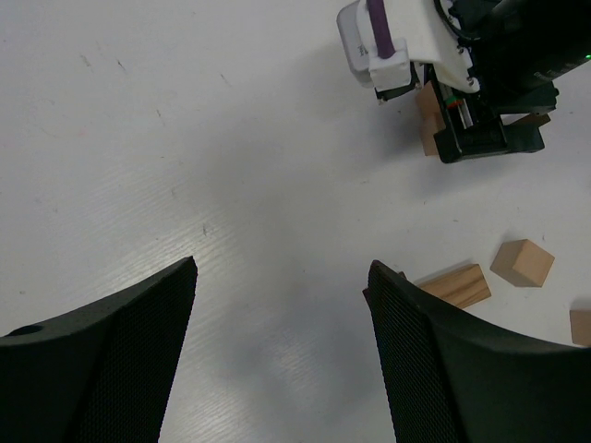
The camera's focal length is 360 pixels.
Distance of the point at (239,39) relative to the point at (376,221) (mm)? 204
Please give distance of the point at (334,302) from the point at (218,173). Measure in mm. 145
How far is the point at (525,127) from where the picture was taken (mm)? 258
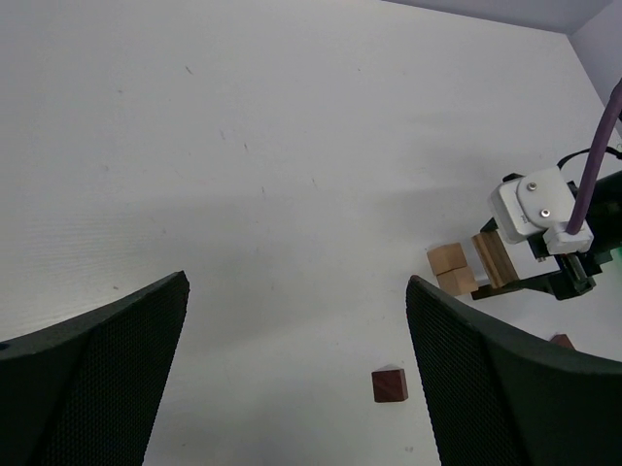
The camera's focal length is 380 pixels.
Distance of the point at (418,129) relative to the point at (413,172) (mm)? 75
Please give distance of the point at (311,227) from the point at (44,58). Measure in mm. 315
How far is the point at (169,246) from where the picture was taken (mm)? 357
